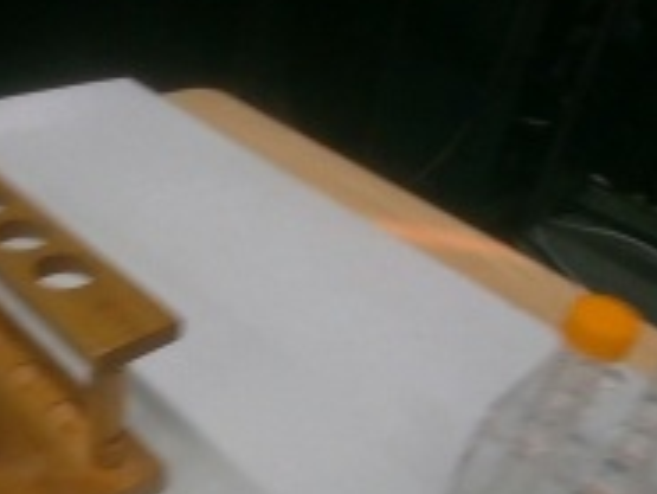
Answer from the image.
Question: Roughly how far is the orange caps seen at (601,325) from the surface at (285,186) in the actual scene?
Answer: Approximately 34 centimeters.

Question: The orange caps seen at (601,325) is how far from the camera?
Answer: Approximately 24 centimeters.

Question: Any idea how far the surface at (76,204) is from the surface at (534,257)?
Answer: Approximately 155 centimeters.

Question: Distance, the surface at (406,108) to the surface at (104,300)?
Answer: Approximately 147 centimeters.

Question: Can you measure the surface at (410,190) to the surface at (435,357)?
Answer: Approximately 135 centimeters.

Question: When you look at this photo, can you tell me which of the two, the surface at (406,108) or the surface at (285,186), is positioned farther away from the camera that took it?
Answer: The surface at (406,108).

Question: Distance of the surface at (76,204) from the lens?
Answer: Approximately 48 centimeters.

